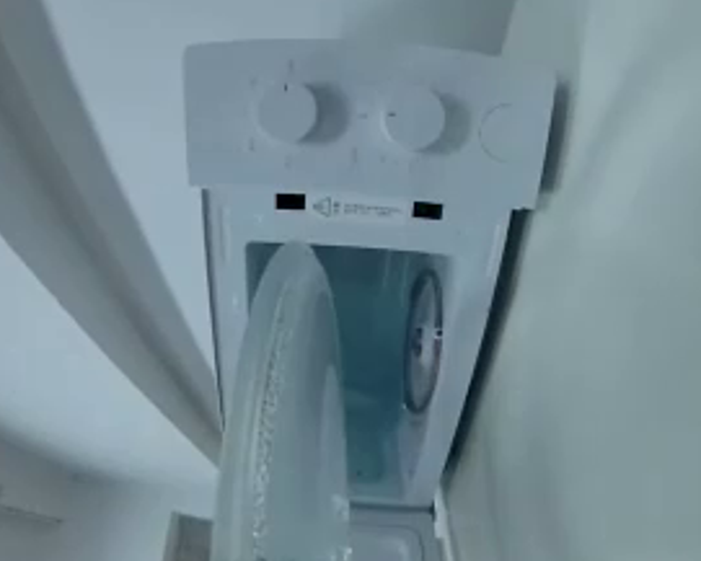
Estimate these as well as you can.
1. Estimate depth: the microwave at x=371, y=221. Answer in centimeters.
31.0
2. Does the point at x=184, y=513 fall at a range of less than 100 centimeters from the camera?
no
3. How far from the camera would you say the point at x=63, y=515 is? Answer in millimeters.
2395
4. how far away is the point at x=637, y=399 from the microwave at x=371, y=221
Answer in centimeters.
21.5
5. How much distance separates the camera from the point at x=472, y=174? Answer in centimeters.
27.3
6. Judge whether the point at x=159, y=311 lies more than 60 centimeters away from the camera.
yes
